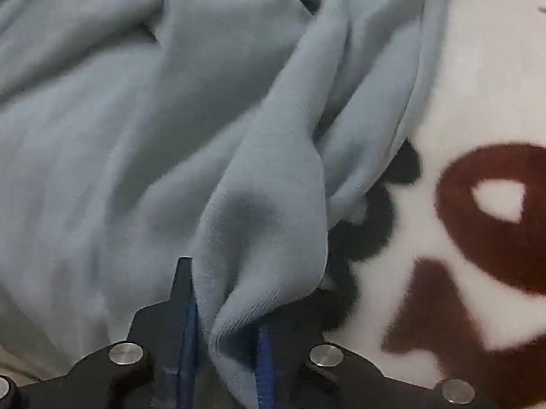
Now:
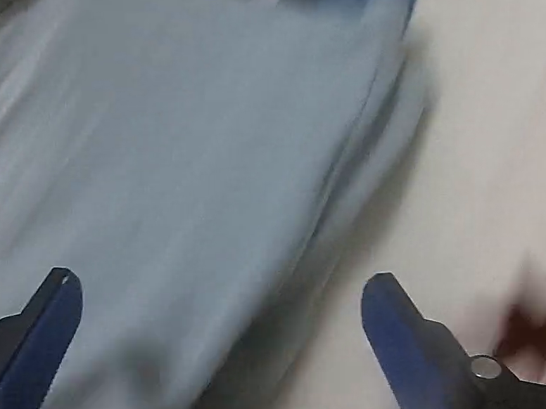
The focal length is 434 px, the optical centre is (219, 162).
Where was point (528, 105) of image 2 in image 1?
out of view
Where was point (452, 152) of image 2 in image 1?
out of view
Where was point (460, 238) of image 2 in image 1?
out of view
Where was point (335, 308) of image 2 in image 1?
out of view
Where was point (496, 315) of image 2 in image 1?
out of view
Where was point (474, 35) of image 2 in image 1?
out of view
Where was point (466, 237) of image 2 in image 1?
out of view
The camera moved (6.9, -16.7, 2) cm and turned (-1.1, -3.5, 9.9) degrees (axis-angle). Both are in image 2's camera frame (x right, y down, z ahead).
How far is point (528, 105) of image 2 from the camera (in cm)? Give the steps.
Match in image 1: out of view, so can't triangulate
Depth ≈ 16.7 cm
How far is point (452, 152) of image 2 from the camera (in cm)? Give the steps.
Match in image 1: out of view, so can't triangulate
Depth ≈ 17.4 cm
